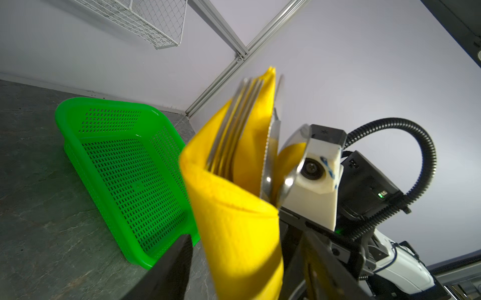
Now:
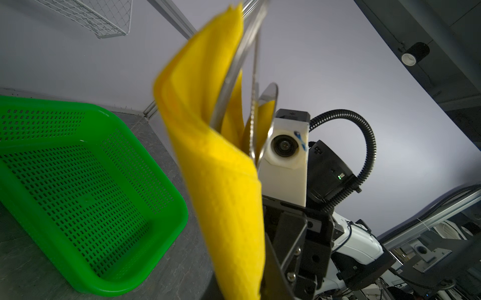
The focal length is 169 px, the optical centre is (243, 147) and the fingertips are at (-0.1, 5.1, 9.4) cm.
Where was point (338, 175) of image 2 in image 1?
[379, 193]
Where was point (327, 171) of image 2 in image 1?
[364, 189]
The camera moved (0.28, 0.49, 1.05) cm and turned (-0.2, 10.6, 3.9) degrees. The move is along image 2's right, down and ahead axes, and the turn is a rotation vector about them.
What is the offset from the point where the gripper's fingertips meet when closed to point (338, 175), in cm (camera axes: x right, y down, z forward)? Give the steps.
Same point in image 1: (379, 193)
Lens distortion: small
Corrected for the turn = (379, 193) rotated by (0.2, -10.6, -3.9) degrees = (336, 180)
Parallax in y = 180 - 175 = 5 px, too small to triangulate
Depth by eye ≈ 20.5 cm
Right of the camera ≈ 11.6 cm
Down from the camera ≈ 3.2 cm
Offset = (right, down, depth) - fingertips = (11.6, 3.2, 20.5) - (-0.1, 5.1, 9.4) = (11.7, -1.9, 11.1) cm
Between the fingers? no
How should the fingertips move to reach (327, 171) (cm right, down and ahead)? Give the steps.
Same point in image 1: (364, 189)
Lens distortion: small
Corrected for the turn = (364, 189) rotated by (0.2, -10.6, -3.9) degrees = (324, 178)
Parallax in y = 178 - 171 = 7 px, too small to triangulate
Depth by eye ≈ 20.6 cm
Right of the camera = (x - centre x) · depth / focal length = (327 - 243) · 20.6 / 169 = 10.2 cm
Down from the camera = (y - centre y) · depth / focal length = (171 - 147) · 20.6 / 169 = 2.9 cm
Offset = (right, down, depth) - fingertips = (10.2, 2.9, 20.6) - (-0.1, 5.1, 9.4) = (10.3, -2.2, 11.2) cm
Between the fingers? no
